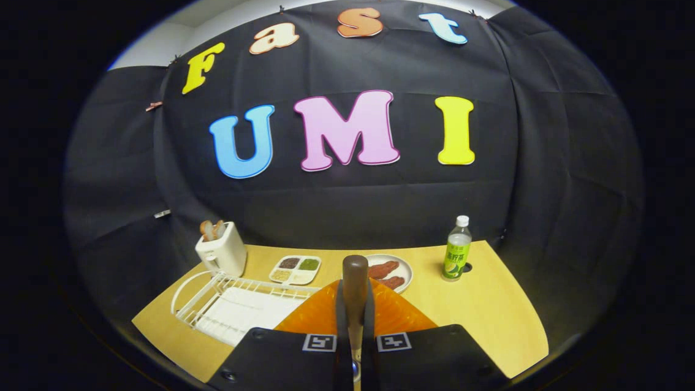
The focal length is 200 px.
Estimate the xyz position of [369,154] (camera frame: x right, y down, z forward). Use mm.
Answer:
(76, -161, 674)

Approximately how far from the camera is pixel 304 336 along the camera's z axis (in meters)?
0.063

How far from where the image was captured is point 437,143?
0.639 m

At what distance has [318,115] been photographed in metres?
0.645

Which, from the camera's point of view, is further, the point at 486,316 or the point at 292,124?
the point at 292,124

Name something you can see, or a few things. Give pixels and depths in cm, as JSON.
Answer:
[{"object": "slim brown-handled spoon", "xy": [355, 280], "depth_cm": 10.1}]

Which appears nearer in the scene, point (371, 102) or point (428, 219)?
point (371, 102)

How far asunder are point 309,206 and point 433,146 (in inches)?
20.47

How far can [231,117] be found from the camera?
65.8 cm

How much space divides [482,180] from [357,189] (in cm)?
50.0

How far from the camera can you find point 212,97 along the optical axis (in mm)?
633

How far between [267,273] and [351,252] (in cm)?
31.1

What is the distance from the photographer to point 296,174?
717 millimetres

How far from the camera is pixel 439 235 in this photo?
741 millimetres

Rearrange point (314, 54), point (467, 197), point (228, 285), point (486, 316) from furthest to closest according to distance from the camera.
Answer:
point (467, 197) > point (314, 54) > point (228, 285) > point (486, 316)

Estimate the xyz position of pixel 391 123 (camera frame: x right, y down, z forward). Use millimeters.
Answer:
(147, -283, 634)

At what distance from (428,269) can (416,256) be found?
86 mm

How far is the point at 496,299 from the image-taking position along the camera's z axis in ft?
1.076
